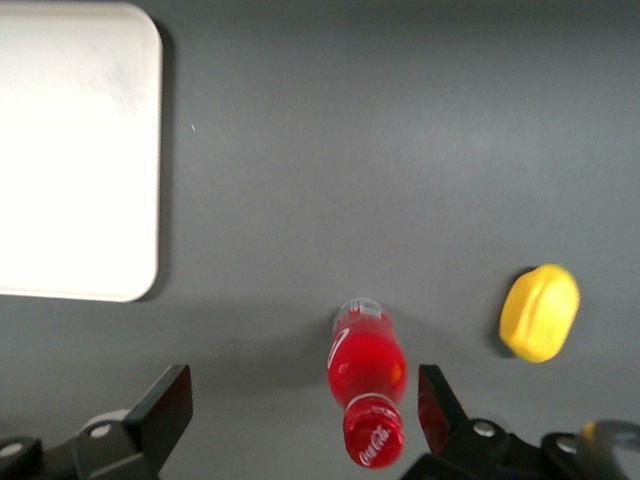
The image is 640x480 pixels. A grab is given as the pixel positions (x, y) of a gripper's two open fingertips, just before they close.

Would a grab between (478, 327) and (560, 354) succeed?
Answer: Yes

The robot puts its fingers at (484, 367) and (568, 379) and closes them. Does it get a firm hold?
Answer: No

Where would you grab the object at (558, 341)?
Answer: [[484, 296], [569, 345]]

